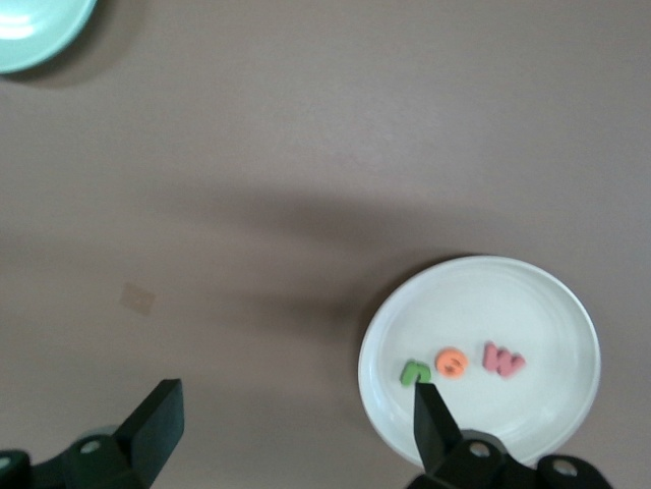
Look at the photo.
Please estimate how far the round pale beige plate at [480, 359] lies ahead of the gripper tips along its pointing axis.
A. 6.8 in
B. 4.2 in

A

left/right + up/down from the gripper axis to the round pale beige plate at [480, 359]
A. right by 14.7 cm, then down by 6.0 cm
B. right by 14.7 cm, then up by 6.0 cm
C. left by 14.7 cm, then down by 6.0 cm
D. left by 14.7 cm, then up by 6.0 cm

A

